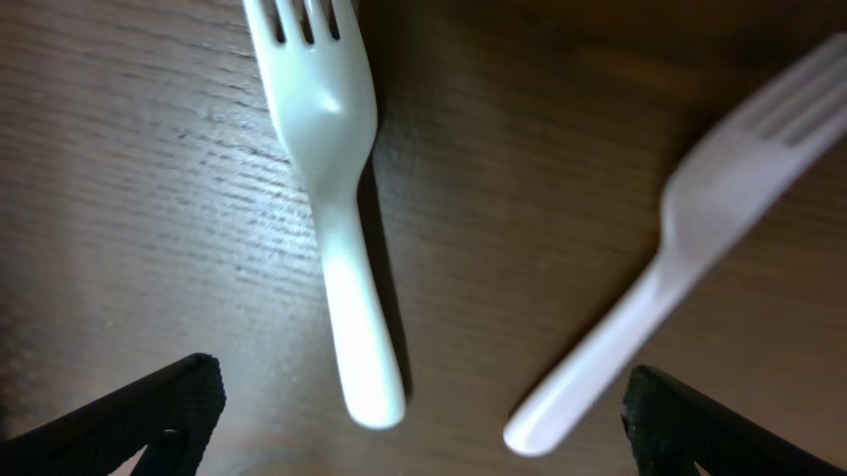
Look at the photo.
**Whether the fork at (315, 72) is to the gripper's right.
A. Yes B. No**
B

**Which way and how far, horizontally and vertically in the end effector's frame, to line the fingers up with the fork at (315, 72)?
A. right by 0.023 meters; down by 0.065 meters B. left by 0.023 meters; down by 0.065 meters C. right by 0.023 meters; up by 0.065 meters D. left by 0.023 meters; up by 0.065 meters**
D

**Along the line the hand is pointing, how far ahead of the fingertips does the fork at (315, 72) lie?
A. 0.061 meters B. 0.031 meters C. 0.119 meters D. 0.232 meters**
B

